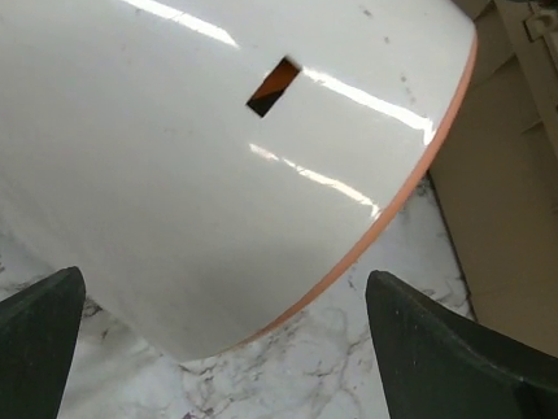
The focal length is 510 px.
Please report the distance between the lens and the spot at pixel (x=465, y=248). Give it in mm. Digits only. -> 551
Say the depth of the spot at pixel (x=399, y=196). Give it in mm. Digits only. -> 178
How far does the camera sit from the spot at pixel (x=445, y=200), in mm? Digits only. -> 565
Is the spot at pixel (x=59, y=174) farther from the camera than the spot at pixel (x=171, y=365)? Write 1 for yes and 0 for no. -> 0
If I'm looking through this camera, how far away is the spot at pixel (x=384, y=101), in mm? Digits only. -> 178
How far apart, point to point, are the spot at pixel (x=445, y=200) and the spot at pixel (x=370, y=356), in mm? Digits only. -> 200
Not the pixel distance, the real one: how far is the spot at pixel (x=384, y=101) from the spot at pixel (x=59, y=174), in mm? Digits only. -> 117
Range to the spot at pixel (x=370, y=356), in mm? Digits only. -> 464
